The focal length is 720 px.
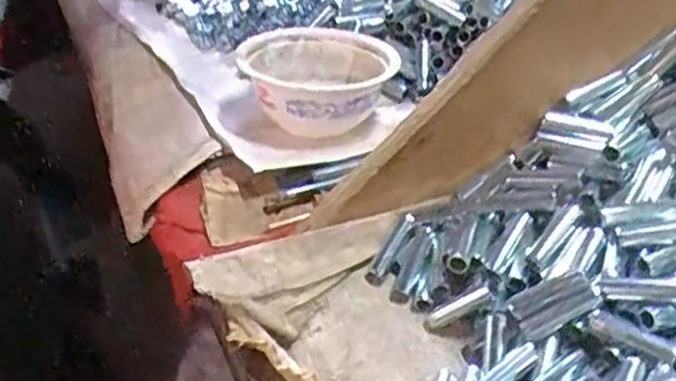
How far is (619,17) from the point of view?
17.69 inches

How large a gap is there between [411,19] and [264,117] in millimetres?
149

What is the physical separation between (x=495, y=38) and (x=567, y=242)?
12.0 cm

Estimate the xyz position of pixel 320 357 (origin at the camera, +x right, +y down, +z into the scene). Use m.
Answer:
(-0.010, 0.091, 0.394)

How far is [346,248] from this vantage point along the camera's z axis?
1.432ft

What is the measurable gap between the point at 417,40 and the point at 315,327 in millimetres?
267

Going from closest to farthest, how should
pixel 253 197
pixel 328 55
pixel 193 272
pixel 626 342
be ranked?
pixel 626 342, pixel 193 272, pixel 253 197, pixel 328 55

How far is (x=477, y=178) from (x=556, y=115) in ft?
0.204

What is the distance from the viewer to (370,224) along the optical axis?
440mm

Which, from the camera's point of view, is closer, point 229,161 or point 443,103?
point 443,103

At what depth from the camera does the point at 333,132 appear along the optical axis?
51.2 centimetres

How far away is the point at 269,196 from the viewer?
0.481 metres

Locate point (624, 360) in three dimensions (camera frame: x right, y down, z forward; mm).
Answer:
(140, 83, 353)

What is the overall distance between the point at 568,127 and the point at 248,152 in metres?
0.211

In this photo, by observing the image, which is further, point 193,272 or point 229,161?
point 229,161

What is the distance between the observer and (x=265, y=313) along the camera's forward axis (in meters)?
0.404

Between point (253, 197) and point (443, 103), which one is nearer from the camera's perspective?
point (443, 103)

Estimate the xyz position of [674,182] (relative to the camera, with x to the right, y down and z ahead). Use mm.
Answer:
(186, -5, 400)

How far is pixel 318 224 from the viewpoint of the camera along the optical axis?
0.435 meters

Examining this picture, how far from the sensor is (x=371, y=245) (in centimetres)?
43.9

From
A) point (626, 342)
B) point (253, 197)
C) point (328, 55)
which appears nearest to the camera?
point (626, 342)

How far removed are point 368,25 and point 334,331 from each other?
0.936ft

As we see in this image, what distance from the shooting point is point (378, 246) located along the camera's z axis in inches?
17.32
